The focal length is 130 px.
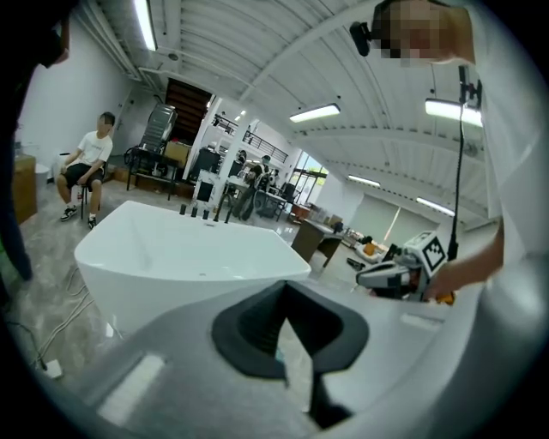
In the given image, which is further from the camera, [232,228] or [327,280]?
[327,280]

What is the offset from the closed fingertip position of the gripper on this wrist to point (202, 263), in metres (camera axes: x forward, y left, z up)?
(0.497, 0.417, -0.186)

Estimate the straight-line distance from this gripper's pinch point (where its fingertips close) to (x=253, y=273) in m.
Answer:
0.692

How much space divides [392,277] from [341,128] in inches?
130.08

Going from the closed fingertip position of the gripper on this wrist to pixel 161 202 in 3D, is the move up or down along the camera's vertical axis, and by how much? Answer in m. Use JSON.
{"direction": "up", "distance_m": 0.366}

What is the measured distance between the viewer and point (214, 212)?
9.142 feet

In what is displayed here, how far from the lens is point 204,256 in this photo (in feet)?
2.181

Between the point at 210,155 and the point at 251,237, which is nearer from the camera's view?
the point at 251,237

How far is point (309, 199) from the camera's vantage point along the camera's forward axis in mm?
5936

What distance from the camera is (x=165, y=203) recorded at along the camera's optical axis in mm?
2065

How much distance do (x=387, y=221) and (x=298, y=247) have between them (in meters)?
5.062

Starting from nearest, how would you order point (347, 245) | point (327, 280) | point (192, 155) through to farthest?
1. point (327, 280)
2. point (192, 155)
3. point (347, 245)

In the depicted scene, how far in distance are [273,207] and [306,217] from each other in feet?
4.782

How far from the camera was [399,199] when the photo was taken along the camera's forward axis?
415.0 centimetres

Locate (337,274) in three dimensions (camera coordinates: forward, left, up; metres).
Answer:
(2.373, -1.179, -1.142)

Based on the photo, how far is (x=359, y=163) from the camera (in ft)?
12.016

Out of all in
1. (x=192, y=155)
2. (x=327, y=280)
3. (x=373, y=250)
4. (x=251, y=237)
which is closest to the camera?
(x=251, y=237)

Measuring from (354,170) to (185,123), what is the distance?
234.98 inches

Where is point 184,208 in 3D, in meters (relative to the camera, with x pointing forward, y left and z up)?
(0.956, 0.801, 0.083)

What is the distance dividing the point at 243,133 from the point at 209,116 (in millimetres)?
1005

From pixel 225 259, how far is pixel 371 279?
74.0 centimetres

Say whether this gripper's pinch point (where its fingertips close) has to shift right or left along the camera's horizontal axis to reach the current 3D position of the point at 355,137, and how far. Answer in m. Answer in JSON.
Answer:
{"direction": "right", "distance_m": 1.578}

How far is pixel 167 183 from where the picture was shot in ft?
7.960

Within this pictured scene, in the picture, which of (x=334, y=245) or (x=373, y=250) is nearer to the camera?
(x=334, y=245)

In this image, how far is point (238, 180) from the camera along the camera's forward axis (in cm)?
313.5

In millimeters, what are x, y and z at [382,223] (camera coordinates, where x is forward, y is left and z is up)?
(4844, -4544, -212)

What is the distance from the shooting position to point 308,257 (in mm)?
1996
